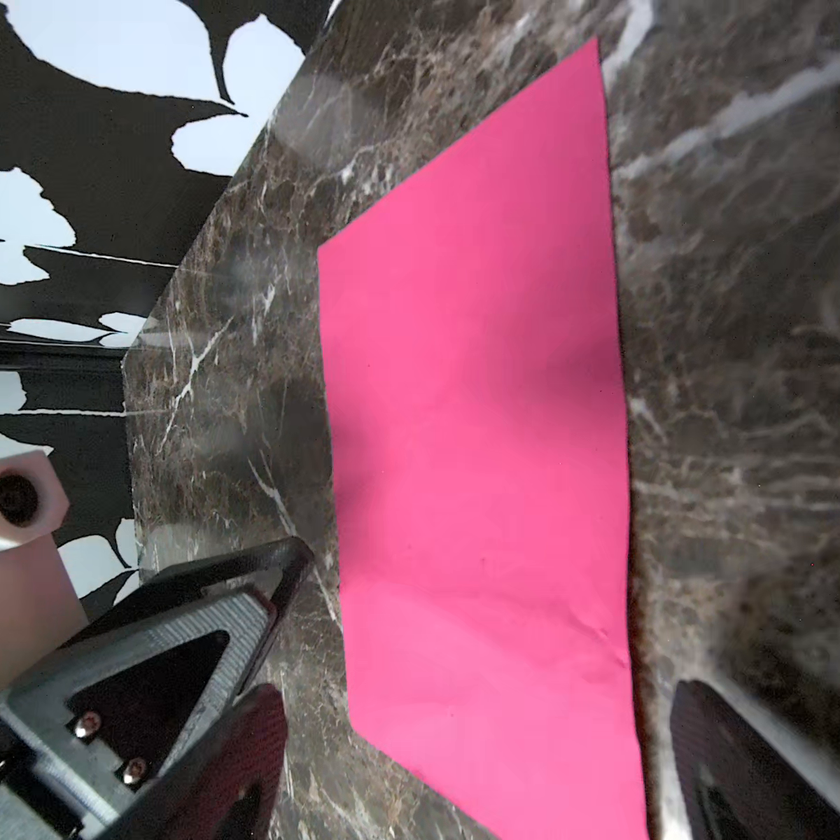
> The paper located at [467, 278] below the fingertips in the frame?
no
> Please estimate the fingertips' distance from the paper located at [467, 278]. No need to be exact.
11 cm
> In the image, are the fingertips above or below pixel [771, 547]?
below
